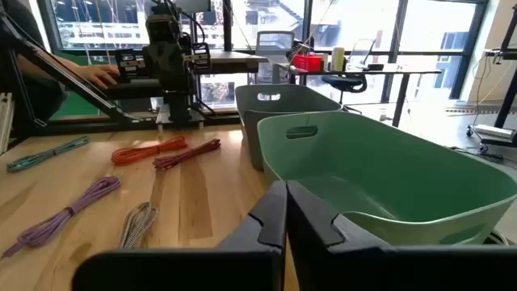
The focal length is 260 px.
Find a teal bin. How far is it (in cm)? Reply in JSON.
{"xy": [422, 195], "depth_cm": 33.9}
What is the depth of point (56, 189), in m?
0.430
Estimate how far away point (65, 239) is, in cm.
32.7
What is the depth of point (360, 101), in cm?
437.0
